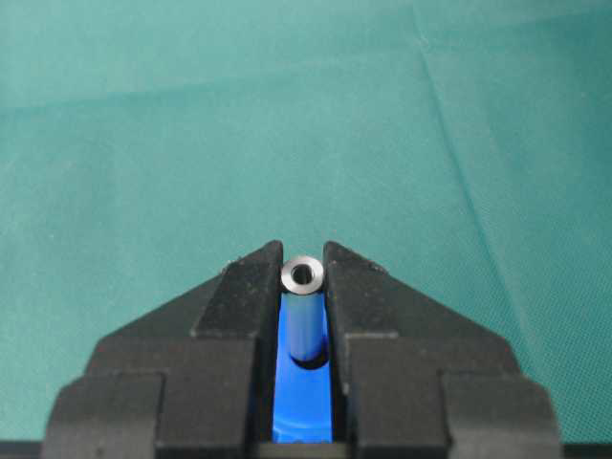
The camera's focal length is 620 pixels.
Q: how far away is the point at column 397, row 163 from the camera in this shot
A rough figure will do. Answer in a sentence.
A: Looking through the camera, the point at column 397, row 163 is about 29 cm away.
Q: How far away does the point at column 456, row 362 sit from the point where this was shot? A rough figure will do. Answer in a sentence.
A: Looking through the camera, the point at column 456, row 362 is about 9 cm away.
Q: Need depth of the point at column 476, row 67 from the camera. A rough figure will do. Answer in a sentence.
A: From where the picture was taken, the point at column 476, row 67 is about 31 cm away.
Q: Quick one: depth of the point at column 603, row 135? A rough figure will do. Answer in a sentence.
A: From the look of it, the point at column 603, row 135 is 29 cm from the camera.
Q: Would you say the point at column 358, row 96 sits under 15 cm away from the camera? True or false?
A: false
